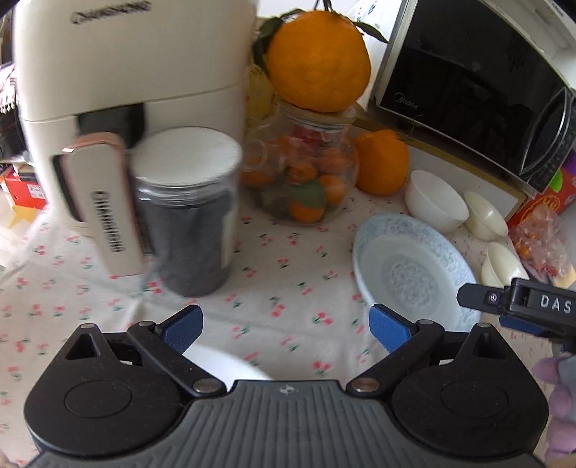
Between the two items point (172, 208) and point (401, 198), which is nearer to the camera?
point (172, 208)

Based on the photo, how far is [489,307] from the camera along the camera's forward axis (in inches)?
5.50

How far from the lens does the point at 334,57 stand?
0.167 metres

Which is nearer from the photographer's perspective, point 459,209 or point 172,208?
point 172,208

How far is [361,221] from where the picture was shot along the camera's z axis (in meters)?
0.329

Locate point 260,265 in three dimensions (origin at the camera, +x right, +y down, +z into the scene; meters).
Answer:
(-0.024, 0.020, 0.254)

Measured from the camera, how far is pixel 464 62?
25.2cm

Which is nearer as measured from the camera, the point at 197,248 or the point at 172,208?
the point at 172,208

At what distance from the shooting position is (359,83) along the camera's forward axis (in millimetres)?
189

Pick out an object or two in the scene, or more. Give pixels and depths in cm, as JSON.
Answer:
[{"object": "cherry-print cloth", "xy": [281, 273], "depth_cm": 25.3}, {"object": "large orange", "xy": [319, 59], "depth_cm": 16.8}]

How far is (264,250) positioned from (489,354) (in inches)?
8.66

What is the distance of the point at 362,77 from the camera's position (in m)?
0.187

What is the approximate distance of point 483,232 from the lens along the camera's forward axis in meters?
0.366

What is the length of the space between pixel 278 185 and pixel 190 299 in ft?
0.479

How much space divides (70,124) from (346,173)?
276 mm

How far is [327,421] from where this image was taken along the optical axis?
0.048 metres

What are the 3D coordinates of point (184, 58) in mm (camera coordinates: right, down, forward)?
(-69, -127, 141)

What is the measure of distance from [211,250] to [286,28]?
0.633 ft
